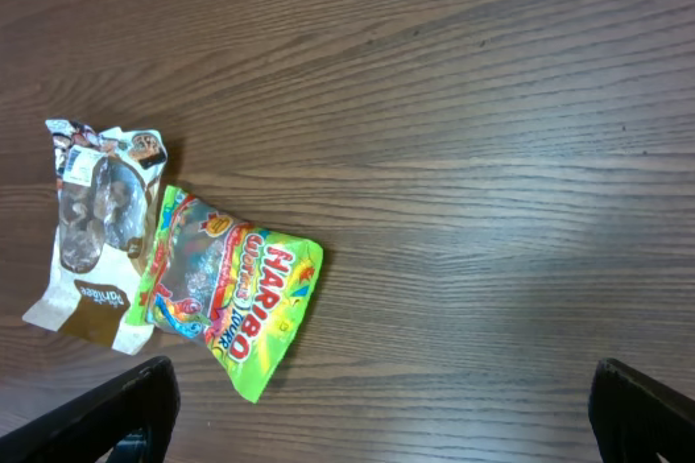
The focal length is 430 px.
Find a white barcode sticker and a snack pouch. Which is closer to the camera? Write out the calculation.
White barcode sticker: pixel (82, 160), depth ≈ 43.1 cm
Snack pouch: pixel (231, 273), depth ≈ 37.5 cm
Comparison: 37.5 < 43.1
Answer: snack pouch
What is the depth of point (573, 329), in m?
0.302
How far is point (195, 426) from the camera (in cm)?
42.1
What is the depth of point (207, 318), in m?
0.383
